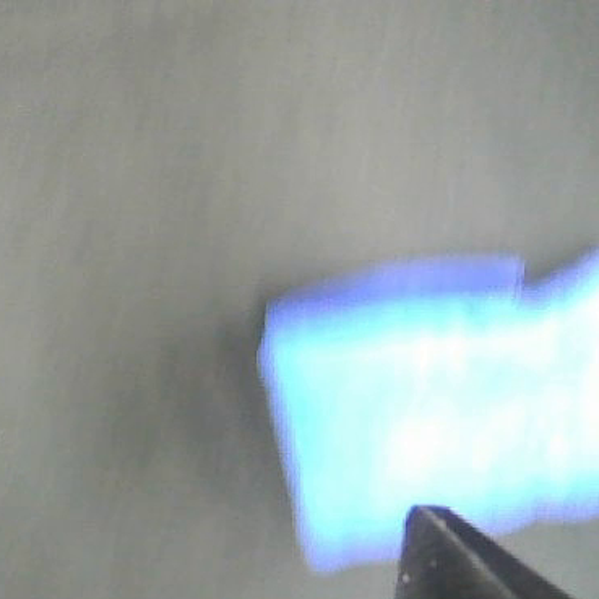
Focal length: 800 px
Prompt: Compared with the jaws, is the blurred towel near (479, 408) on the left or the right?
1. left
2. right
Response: 2. right

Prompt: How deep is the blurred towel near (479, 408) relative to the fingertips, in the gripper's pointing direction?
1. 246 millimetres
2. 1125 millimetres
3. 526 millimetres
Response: 1. 246 millimetres

